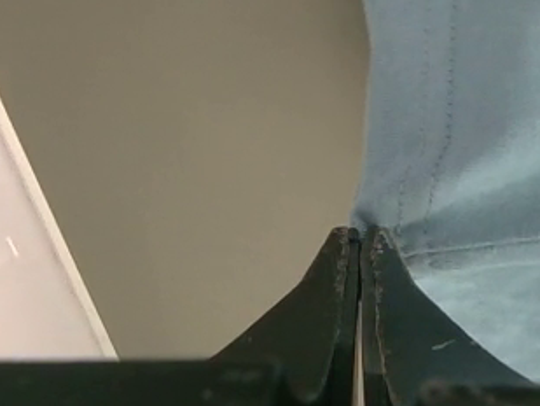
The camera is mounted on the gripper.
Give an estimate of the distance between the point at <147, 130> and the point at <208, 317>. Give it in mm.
89 mm.
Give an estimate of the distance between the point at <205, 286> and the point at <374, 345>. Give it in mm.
207 mm.
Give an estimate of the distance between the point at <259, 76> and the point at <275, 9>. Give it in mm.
24 mm.
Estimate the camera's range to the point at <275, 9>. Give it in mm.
204 mm.
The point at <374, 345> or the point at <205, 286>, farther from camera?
The point at <205, 286>.
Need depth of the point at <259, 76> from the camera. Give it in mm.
220 mm.
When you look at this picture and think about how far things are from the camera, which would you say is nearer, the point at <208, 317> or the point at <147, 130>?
The point at <147, 130>.
